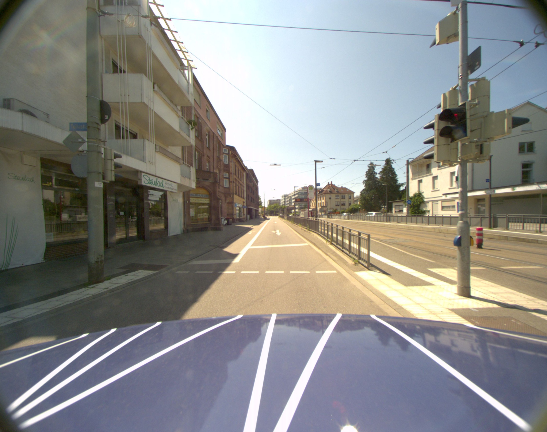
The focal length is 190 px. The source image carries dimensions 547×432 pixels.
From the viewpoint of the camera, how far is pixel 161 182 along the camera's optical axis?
30.7 ft

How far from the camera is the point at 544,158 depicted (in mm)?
22441

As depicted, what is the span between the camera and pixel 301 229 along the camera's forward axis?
16.8m

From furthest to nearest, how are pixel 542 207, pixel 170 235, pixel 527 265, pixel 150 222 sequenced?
pixel 542 207, pixel 170 235, pixel 150 222, pixel 527 265

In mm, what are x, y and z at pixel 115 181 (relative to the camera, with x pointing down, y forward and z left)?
(-951, 4951, 4092)

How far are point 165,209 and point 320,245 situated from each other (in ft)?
37.2

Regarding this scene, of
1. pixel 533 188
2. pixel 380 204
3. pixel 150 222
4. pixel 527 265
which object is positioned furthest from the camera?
pixel 380 204

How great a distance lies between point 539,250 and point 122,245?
17849 mm

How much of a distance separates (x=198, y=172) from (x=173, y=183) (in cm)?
699

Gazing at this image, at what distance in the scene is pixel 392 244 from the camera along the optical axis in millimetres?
9612

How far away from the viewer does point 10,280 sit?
193 inches

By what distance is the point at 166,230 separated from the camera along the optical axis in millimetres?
12923

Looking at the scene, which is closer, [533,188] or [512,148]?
[533,188]

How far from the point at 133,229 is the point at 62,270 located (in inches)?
197

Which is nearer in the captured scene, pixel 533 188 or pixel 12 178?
pixel 12 178

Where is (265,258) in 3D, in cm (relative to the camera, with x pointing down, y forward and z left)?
(156, 734, 36)

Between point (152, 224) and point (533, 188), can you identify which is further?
point (533, 188)

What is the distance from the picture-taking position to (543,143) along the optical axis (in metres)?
22.5

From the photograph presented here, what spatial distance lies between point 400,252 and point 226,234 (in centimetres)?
1247

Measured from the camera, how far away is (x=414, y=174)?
1340 inches

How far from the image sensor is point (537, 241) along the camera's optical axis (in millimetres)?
8389

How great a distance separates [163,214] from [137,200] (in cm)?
277

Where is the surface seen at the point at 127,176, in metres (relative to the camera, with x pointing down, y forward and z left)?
(-1.82, 8.47, 6.48)
